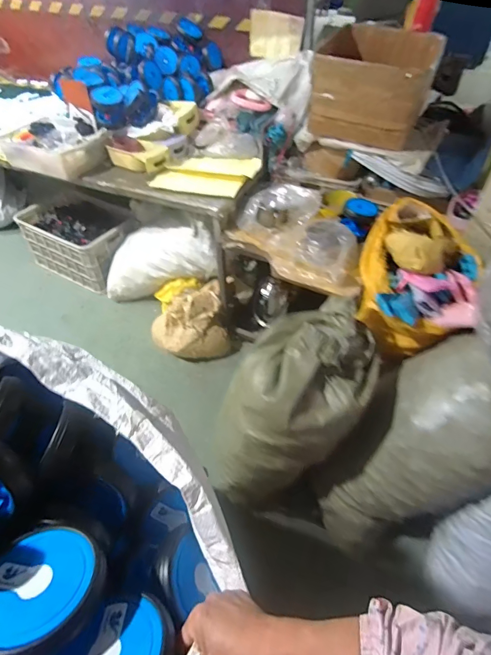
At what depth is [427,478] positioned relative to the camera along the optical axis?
103.8cm

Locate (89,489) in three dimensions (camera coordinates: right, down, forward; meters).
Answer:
(-0.224, 0.232, 0.548)

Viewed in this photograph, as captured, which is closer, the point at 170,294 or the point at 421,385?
the point at 421,385

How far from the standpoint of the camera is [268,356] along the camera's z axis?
3.340 feet

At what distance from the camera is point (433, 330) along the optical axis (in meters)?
1.091

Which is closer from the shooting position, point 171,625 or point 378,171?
point 171,625

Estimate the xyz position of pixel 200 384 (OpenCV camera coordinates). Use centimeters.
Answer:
(-21.1, 27.1, 181.2)

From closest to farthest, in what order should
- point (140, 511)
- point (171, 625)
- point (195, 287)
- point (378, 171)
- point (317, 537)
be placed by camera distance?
point (171, 625), point (140, 511), point (317, 537), point (378, 171), point (195, 287)

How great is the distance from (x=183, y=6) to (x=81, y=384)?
2148mm

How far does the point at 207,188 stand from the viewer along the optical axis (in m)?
1.516

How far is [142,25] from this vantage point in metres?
2.066

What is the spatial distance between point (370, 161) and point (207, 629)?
4.972 feet

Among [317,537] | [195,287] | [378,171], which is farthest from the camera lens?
[195,287]

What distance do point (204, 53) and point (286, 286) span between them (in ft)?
4.391

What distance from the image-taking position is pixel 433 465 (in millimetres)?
1013

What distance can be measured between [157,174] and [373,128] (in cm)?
87.8

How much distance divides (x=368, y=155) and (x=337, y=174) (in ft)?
0.492

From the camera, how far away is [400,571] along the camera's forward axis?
120.6 cm

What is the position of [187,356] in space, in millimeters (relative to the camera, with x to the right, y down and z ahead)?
(-269, 135, 1779)

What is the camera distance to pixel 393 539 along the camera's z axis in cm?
119.6

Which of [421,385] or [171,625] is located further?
[421,385]

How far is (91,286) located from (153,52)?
120.6cm

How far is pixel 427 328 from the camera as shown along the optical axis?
3.627 ft
